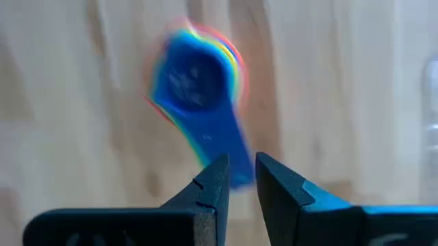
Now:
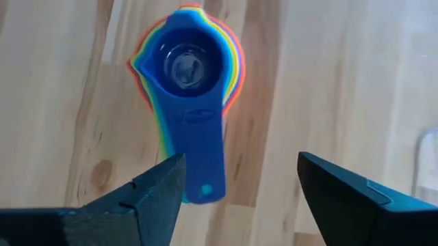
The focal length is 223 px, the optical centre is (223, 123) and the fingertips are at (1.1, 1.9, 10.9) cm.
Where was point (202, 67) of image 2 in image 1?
[208, 80]
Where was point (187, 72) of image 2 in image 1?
[196, 87]
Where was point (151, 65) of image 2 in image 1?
[166, 95]
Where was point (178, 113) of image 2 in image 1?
[201, 128]
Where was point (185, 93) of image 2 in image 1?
[201, 110]
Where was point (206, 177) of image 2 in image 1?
[237, 168]
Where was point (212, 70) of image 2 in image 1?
[217, 80]
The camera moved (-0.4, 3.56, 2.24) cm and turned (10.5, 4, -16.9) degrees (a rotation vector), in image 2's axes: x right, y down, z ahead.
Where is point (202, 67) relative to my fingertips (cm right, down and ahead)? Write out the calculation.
Same point in image 1: (208, 80)
Lens distortion: small
Without the rotation = (208, 80) rotated by (-10.5, -4, 16.9) degrees = (200, 116)
Disparity in y = 116 - 67 = 49 px
Pixels from centre = 116 - 123 = -7 px
Depth = (focal length * move down - pixels from centre * move ahead) / disparity = (223 * 3.56 - (-7) * 2.24) / 49 = (793.88 - (-15.68)) / 49 = 809.56 / 49 = 16.5 cm
Right of the camera = (x - centre x) * depth / focal length = (202 - 223) * 16.5 / 223 = -1.6 cm
Down from the camera = (y - centre y) * depth / focal length = (67 - 123) * 16.5 / 223 = -4.1 cm
Offset = (right, down, depth) - fingertips = (-1.6, -4.1, 16.5) - (1.1, 1.9, 10.9) = (-2.7, -6.0, 5.6) cm
Between the fingers? no
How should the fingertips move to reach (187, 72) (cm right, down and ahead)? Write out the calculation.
Same point in image 1: (196, 87)
Lens distortion: small
Without the rotation = (196, 87) rotated by (-10.5, -4, 16.9) degrees = (186, 119)
Disparity in y = 119 - 72 = 47 px
Pixels from centre = 119 - 123 = -4 px
Depth = (focal length * move down - pixels from centre * move ahead) / disparity = (223 * 3.56 - (-4) * 2.24) / 47 = (793.88 - (-8.96)) / 47 = 802.84 / 47 = 17.1 cm
Right of the camera = (x - centre x) * depth / focal length = (187 - 223) * 17.1 / 223 = -2.8 cm
Down from the camera = (y - centre y) * depth / focal length = (72 - 123) * 17.1 / 223 = -3.9 cm
Offset = (right, down, depth) - fingertips = (-2.8, -3.9, 17.1) - (1.1, 1.9, 10.9) = (-3.9, -5.8, 6.2) cm
Between the fingers? no
